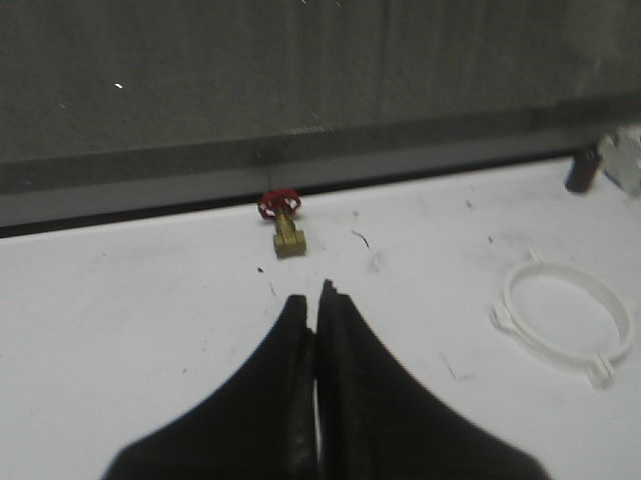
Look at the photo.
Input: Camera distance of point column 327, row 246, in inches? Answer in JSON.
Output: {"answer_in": 22.1}
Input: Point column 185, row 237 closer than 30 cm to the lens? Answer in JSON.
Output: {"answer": false}
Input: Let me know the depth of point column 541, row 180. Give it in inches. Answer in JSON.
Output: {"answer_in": 26.4}
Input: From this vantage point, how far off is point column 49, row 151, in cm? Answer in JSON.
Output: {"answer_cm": 52.0}
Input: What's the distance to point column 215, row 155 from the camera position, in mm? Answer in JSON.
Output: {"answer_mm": 563}
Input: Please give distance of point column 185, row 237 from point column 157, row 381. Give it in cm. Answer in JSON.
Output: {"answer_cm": 18.4}
